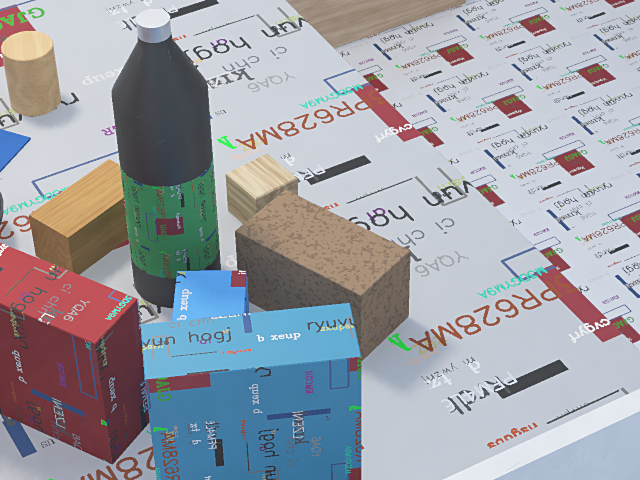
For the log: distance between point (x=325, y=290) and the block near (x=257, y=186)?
roughly 19 centimetres
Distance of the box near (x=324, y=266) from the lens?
roughly 156 centimetres
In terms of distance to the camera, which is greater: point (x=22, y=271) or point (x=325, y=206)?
point (x=325, y=206)
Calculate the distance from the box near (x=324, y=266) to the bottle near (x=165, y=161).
roughly 18 centimetres
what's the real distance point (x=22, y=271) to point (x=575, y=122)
roughly 163 centimetres
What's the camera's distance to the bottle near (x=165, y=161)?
roughly 153 centimetres
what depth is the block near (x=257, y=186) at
roughly 170 centimetres
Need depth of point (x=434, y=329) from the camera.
roughly 162 centimetres
